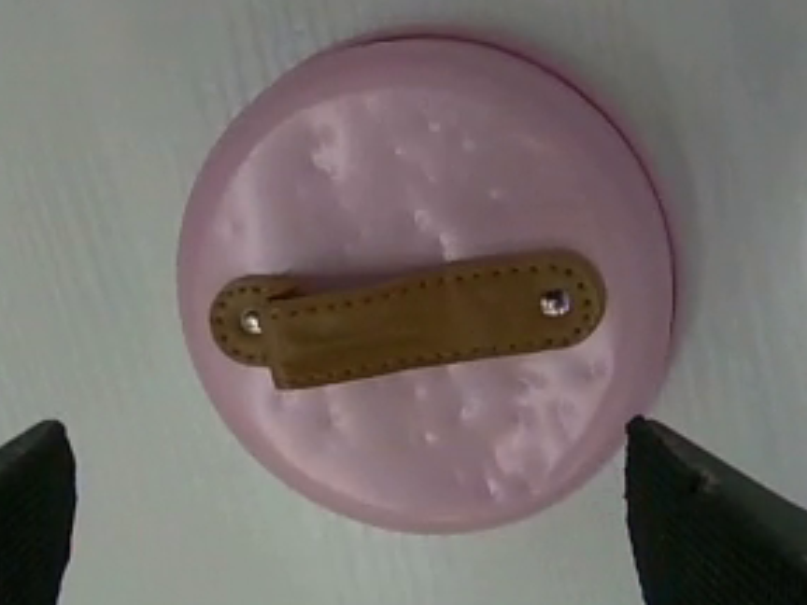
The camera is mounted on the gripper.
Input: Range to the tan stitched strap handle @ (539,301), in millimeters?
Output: Roughly 213 mm from the viewpoint.
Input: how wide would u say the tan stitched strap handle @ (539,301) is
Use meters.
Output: 0.019 m
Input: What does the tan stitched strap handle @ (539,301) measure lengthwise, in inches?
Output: I'd say 3.2 in.
